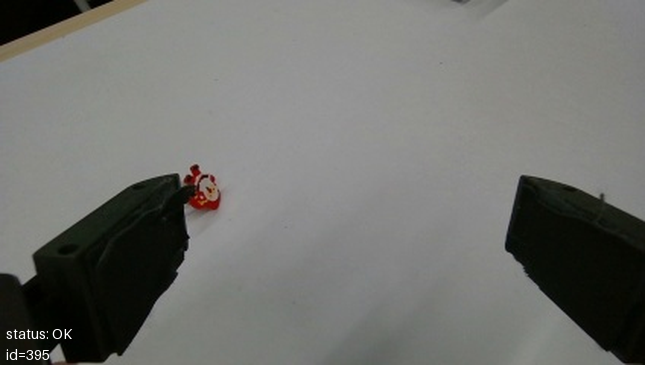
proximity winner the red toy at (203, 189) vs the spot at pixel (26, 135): The red toy at (203, 189)
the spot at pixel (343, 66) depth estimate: 26.7 centimeters
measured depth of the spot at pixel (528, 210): 8.2 centimeters
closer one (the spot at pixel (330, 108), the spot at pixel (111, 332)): The spot at pixel (111, 332)
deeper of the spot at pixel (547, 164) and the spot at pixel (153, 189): The spot at pixel (547, 164)
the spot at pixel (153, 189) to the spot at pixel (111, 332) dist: 3.2 centimeters
